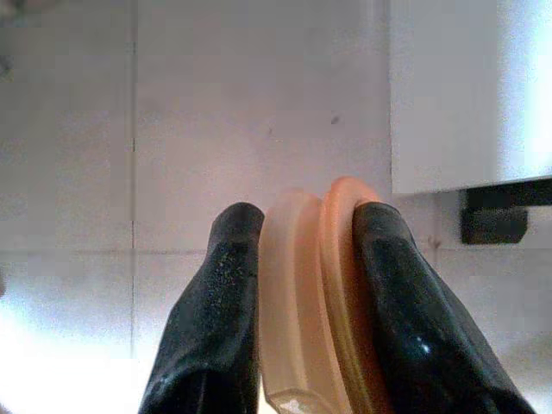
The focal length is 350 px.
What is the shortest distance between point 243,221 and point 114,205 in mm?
609

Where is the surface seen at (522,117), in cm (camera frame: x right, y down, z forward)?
(25.0, -9.2, 35.7)

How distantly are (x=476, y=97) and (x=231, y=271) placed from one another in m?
0.454

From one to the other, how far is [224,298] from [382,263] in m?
0.031

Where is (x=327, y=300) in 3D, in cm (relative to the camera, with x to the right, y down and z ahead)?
(1.0, 1.9, 7.1)

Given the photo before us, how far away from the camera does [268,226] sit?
0.091 meters

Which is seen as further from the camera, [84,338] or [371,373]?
[84,338]

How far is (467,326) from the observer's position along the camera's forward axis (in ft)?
0.197

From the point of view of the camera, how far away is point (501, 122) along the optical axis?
384 millimetres

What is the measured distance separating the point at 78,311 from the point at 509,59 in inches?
28.72

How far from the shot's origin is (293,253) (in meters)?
0.081

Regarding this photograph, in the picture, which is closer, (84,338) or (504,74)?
(504,74)

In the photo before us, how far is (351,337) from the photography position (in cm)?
6.5

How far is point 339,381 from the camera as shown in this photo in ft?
0.209

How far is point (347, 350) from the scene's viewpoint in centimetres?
6.5

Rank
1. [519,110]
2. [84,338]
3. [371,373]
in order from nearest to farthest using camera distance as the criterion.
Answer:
1. [371,373]
2. [519,110]
3. [84,338]

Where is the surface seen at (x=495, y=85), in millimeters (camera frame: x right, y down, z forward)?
(243, -136, 390)

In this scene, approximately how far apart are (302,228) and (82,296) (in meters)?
0.651

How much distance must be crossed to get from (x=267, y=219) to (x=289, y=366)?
39 millimetres

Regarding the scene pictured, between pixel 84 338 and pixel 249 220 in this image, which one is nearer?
pixel 249 220

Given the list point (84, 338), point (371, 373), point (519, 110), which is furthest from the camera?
point (84, 338)

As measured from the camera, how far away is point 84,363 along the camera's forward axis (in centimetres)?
61.4

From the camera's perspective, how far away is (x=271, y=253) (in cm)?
8.2
